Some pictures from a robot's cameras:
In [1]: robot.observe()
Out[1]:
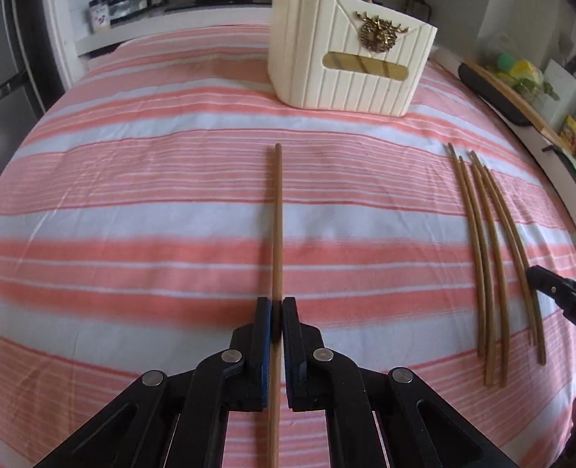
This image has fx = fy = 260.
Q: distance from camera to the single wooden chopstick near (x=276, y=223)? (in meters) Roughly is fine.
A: Around 0.15 meters
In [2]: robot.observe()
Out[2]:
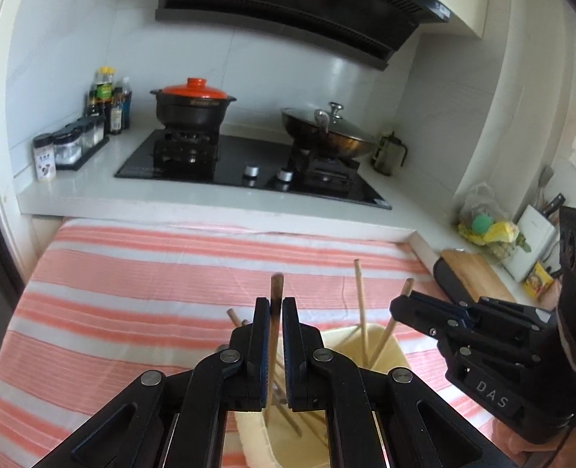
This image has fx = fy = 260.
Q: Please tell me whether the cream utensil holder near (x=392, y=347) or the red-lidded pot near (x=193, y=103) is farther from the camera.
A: The red-lidded pot
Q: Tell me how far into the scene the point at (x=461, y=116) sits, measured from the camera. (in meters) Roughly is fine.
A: Around 0.69 meters
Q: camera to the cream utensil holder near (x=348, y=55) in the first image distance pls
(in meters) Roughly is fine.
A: Around 0.19 meters
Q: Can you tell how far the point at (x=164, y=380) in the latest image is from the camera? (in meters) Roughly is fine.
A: Around 0.06 meters
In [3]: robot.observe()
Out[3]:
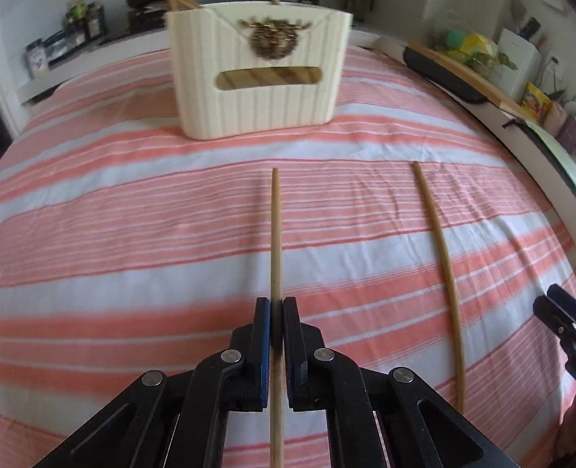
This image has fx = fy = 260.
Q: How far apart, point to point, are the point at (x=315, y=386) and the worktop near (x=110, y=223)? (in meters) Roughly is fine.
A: Around 0.17 meters
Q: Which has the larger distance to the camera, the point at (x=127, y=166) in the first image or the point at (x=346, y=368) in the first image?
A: The point at (x=127, y=166) in the first image
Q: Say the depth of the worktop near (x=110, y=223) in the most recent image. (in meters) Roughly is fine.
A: Around 0.15 meters
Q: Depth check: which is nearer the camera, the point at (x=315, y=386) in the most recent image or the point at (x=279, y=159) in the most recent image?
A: The point at (x=315, y=386) in the most recent image
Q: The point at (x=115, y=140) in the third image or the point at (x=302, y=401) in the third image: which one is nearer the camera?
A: The point at (x=302, y=401) in the third image
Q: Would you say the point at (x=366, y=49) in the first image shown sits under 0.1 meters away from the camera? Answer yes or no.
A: No
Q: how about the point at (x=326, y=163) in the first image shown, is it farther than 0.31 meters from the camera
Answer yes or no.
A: No
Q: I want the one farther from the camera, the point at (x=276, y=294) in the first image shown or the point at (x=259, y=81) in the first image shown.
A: The point at (x=259, y=81) in the first image shown
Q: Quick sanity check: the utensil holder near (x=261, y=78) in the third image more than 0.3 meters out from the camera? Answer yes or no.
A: No
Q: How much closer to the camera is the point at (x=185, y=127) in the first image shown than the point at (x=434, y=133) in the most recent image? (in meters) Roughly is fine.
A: 0.08 meters
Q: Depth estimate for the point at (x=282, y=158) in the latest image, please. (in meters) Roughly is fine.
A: Around 0.21 meters
